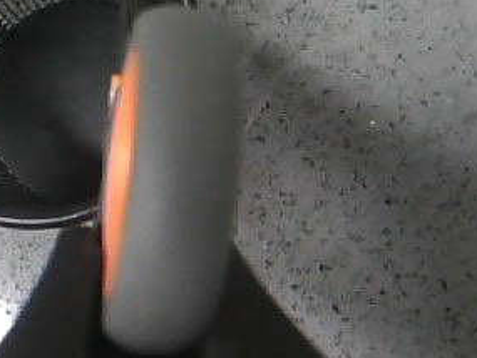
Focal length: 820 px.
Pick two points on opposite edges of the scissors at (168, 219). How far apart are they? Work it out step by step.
Actual size: about 3.5 cm
Edge pixels: (162, 353), (180, 5)
Size in pixels = sqrt((180 - 162)^2 + (353 - 5)^2) = 348 px
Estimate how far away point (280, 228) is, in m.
0.295
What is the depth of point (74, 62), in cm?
30.4
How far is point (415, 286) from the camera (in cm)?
28.8
